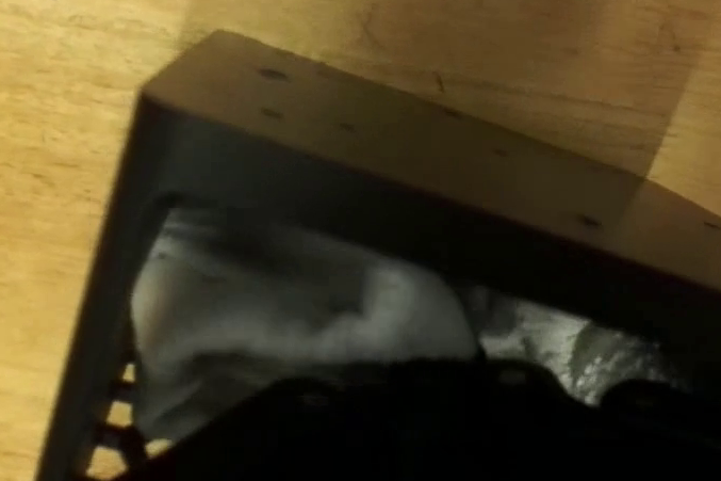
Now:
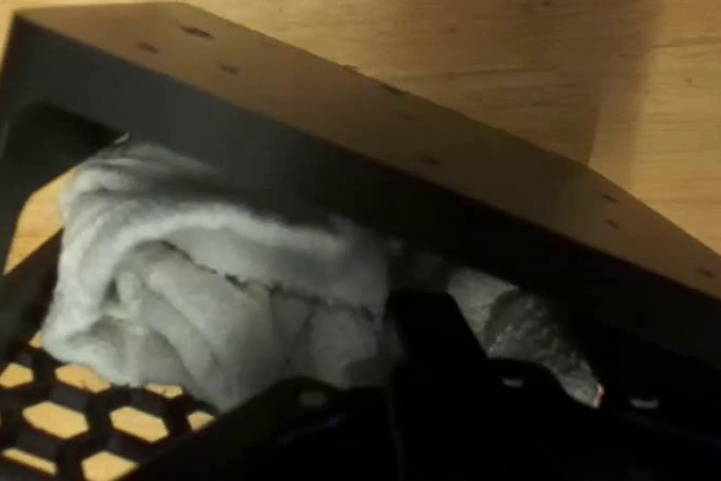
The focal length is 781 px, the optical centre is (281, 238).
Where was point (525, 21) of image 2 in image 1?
[647, 61]
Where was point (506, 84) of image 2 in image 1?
[610, 120]
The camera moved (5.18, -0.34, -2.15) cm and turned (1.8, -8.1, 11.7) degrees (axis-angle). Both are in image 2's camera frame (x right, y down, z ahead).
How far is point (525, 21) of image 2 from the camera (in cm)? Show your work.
Match in image 1: (647, 61)
Lens distortion: small
Without the rotation = (647, 61) rotated by (-1.8, 8.1, -11.7) degrees = (742, -13)
Disparity in x = 742 - 525 = 217 px
Pixels from centre = 742 - 281 = 461 px
Depth = (focal length * move right - pixels from centre * move ahead) / disparity = (781 * 5.18 - 461 * (-2.15)) / 217 = (4045.58 - (-991.15)) / 217 = 5036.73 / 217 = 23.2 cm
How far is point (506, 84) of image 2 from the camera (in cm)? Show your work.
Match in image 1: (610, 120)
Lens distortion: small
Without the rotation = (610, 120) rotated by (-1.8, 8.1, -11.7) degrees = (715, 57)
Disparity in x = 715 - 506 = 209 px
Pixels from centre = 715 - 281 = 434 px
Depth = (focal length * move right - pixels from centre * move ahead) / disparity = (781 * 5.18 - 434 * (-2.15)) / 209 = (4045.58 - (-933.1)) / 209 = 4978.68 / 209 = 23.8 cm
